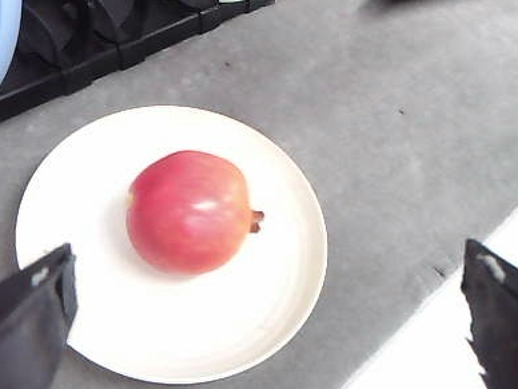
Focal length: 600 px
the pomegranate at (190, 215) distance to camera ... 14.3 inches
